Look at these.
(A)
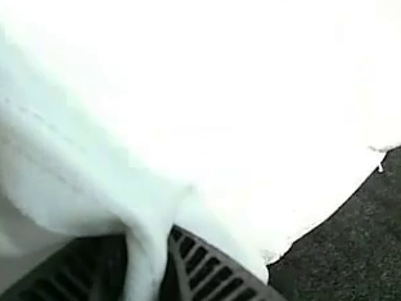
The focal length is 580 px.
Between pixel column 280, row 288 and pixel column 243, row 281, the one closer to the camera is pixel column 243, row 281.
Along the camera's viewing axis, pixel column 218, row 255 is 12 cm out.
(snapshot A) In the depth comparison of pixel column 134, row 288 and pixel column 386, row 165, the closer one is pixel column 134, row 288.
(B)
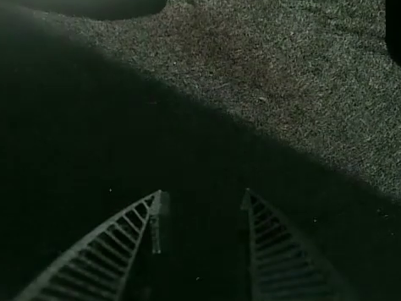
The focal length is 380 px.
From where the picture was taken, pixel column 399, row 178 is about 22 cm away.
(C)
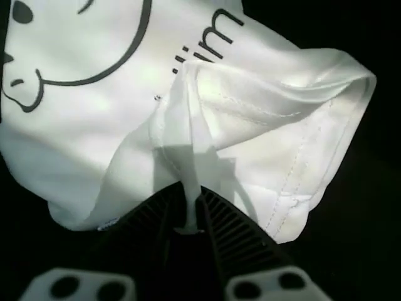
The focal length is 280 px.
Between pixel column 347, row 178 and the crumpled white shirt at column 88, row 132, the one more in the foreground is the crumpled white shirt at column 88, row 132.
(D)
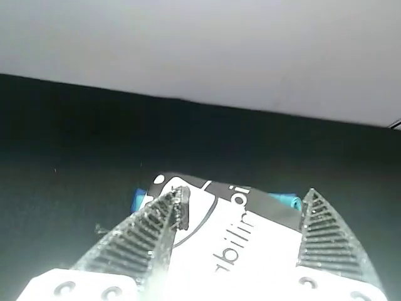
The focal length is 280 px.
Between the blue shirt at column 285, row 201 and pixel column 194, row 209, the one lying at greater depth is the blue shirt at column 285, row 201.
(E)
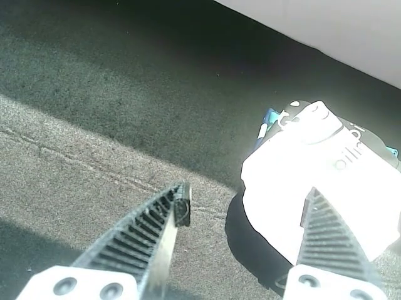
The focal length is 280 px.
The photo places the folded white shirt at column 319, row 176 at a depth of 31 cm.
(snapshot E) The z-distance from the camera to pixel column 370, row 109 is 43 cm.
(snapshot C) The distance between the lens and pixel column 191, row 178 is 13 cm.
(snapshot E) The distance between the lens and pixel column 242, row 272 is 34 cm.
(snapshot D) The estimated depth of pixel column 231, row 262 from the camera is 23 cm.
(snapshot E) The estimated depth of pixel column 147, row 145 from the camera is 37 cm.
